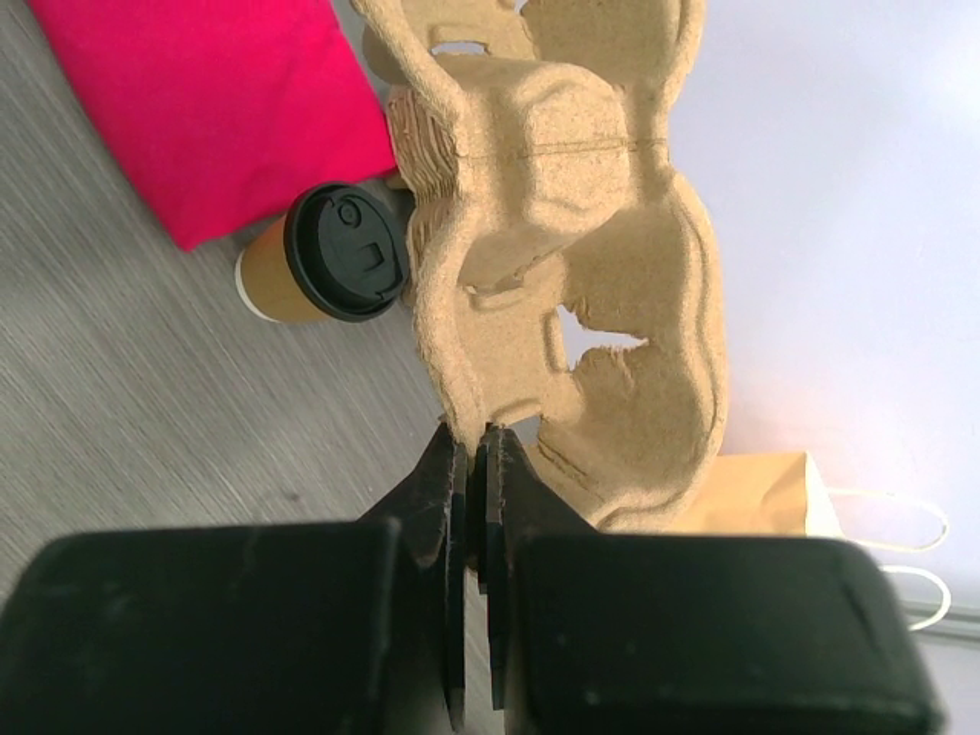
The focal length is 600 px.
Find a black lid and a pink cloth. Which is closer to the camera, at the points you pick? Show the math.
Black lid: pixel (345, 241), depth ≈ 36.1 cm
Pink cloth: pixel (230, 106), depth ≈ 39.8 cm
Comparison: 36.1 < 39.8
Closer to the camera: black lid
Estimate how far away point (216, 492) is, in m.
0.385
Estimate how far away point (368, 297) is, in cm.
36.6
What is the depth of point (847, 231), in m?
0.515
